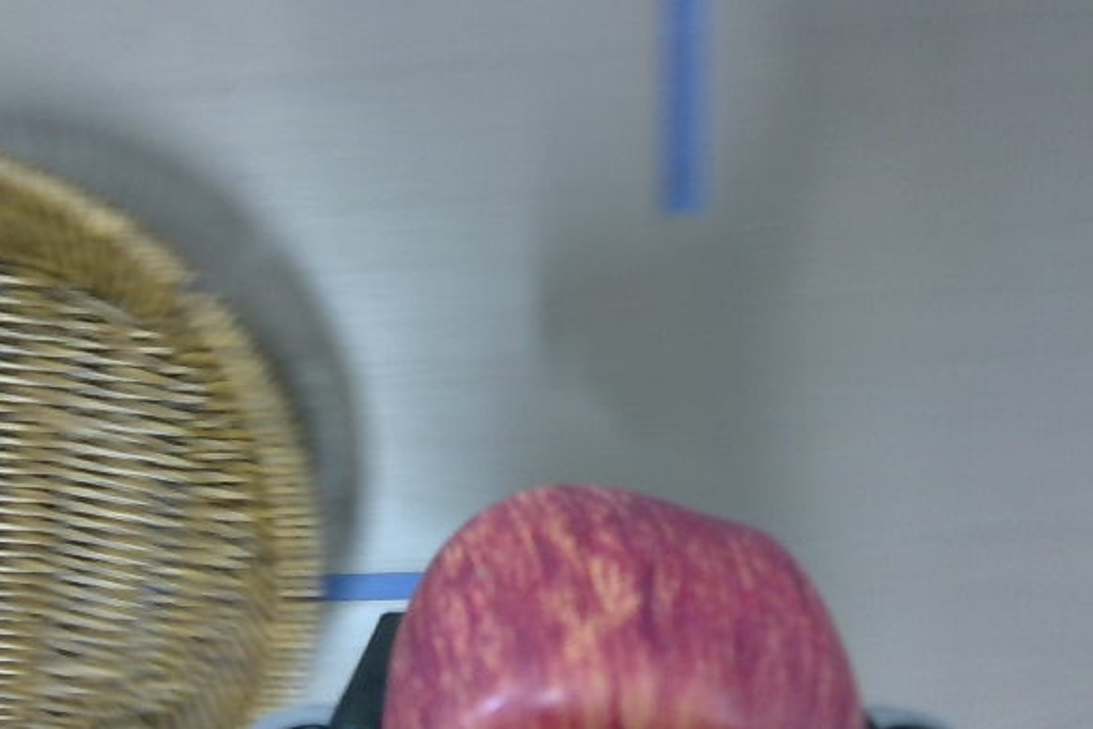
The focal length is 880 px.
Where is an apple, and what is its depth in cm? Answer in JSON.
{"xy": [616, 656], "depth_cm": 10.7}
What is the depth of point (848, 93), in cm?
26.9
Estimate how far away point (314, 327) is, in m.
0.29
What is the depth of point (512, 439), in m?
0.30
